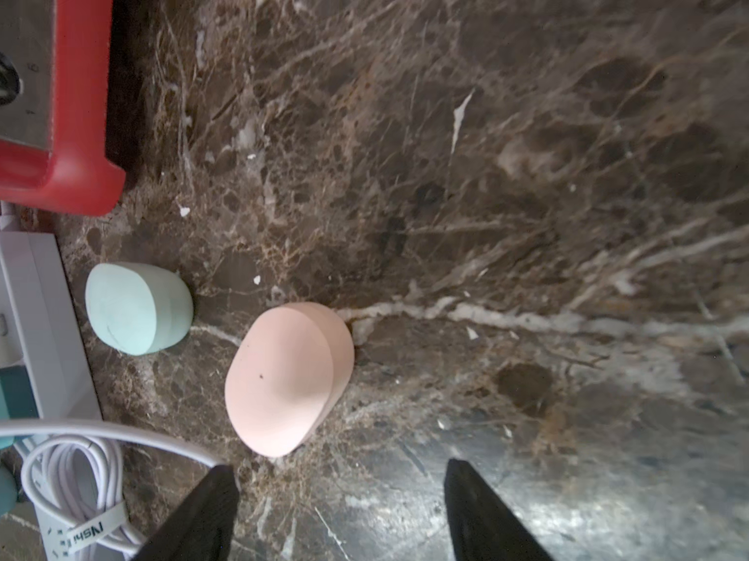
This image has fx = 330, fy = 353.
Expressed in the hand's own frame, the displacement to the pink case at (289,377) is 19 mm left, 10 mm up and 30 mm forward.
